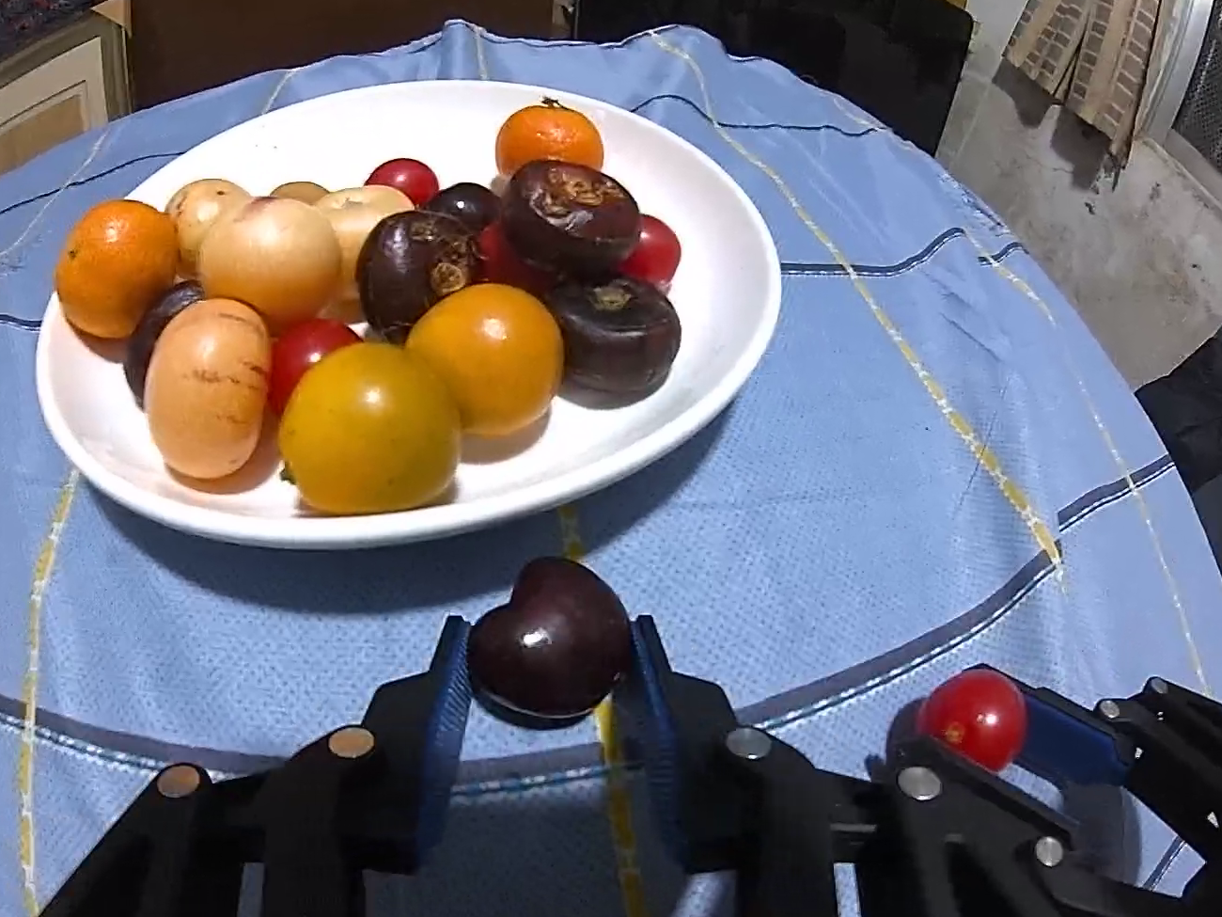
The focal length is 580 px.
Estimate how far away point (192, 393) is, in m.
0.107
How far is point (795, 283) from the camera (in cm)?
21.8
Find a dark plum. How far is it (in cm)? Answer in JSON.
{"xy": [547, 656], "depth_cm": 10.6}
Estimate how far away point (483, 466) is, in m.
0.145
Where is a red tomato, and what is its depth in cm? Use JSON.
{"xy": [976, 711], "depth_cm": 9.8}
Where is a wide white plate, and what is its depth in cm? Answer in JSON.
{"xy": [333, 138], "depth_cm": 22.9}
